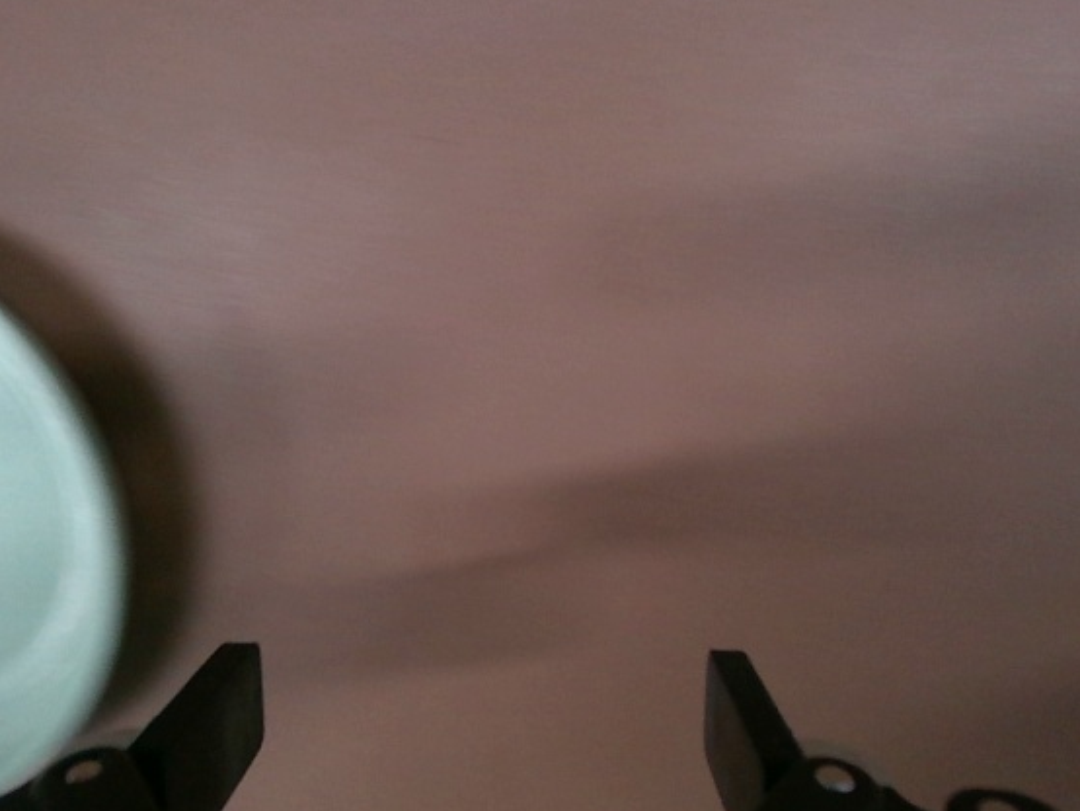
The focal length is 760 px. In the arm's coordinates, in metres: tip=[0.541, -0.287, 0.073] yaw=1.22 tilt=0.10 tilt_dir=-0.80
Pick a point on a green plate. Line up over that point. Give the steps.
Green plate: at (12, 537)
Where the gripper would land: (511, 548)
Gap right in the picture ≈ -0.162 m
Gap up in the picture ≈ 0.006 m
Picture right, in the arm's axes = (cos(yaw), sin(yaw)) = (cos(1.22), sin(1.22)) = (0.344, 0.939)
Picture up, in the arm's axes = (-sin(yaw), cos(yaw)) = (-0.939, 0.344)
Move = gap right × picture right + gap up × picture up = -0.162 × (0.344, 0.939) + 0.006 × (-0.939, 0.344) = (-0.061, -0.150) m
Goal = tip + move = (0.541, -0.287) + (-0.061, -0.150) = (0.480, -0.437) m
Length of the move = √((-0.061)² + (-0.150)²) = 0.162 m
Lined up before the move (within 0.02 m)? 0.162 ≥ 0.02, so no
